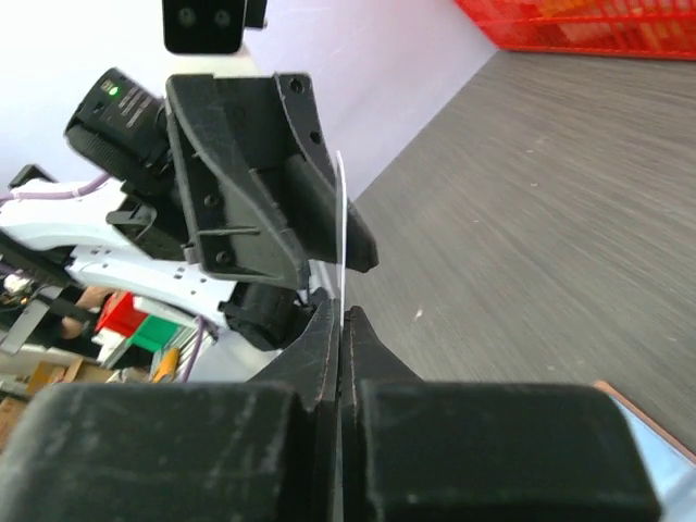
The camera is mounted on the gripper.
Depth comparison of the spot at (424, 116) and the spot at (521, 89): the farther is the spot at (424, 116).
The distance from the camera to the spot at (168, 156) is 0.280 m.
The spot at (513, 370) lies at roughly 0.362 m from the camera.
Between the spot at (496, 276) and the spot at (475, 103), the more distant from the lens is the spot at (475, 103).
